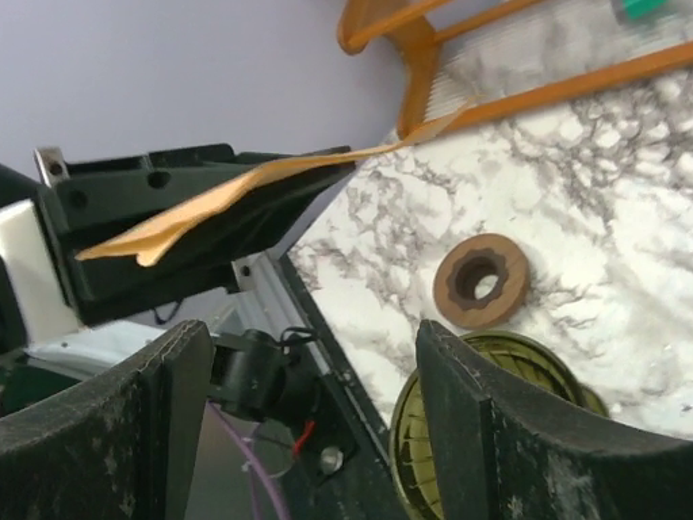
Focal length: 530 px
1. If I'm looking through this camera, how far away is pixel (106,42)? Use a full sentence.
As far as I can tell, pixel (106,42) is 611 mm from the camera.
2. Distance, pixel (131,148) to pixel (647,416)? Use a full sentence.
In the real scene, pixel (131,148) and pixel (647,416) are separated by 636 mm, point to point.
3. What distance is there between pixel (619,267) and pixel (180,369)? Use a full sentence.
From pixel (619,267) to pixel (180,369) it is 438 mm.
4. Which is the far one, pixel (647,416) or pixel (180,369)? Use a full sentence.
Between pixel (647,416) and pixel (180,369), the object deeper in the scene is pixel (647,416).
